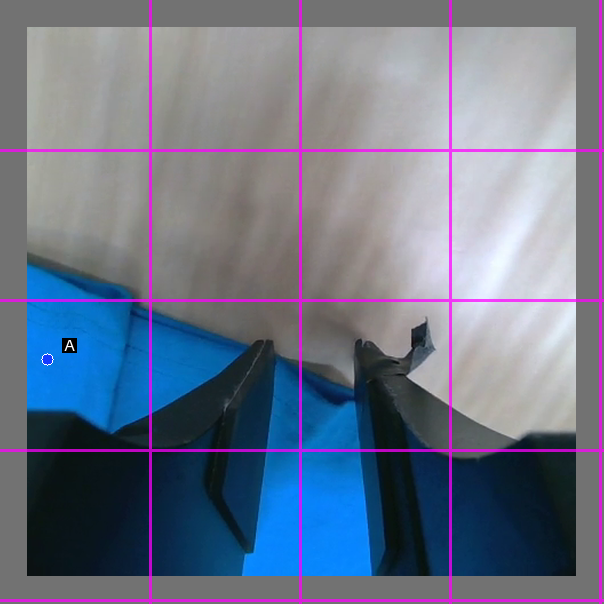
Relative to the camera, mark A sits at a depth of 15.2 cm.
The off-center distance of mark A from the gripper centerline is 9.1 cm left.
